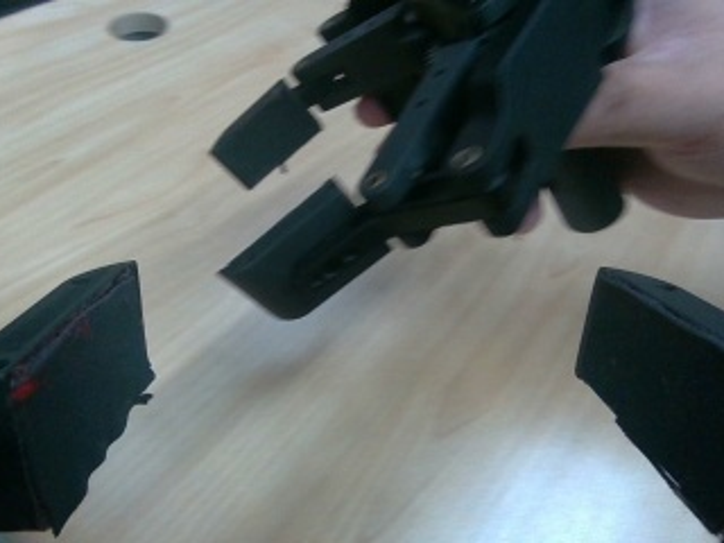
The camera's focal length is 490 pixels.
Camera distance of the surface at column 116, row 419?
Roughly 7.9 centimeters.
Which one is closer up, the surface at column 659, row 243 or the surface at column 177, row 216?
I'd say the surface at column 177, row 216.
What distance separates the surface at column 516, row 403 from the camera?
Estimated at 24.5 centimeters.
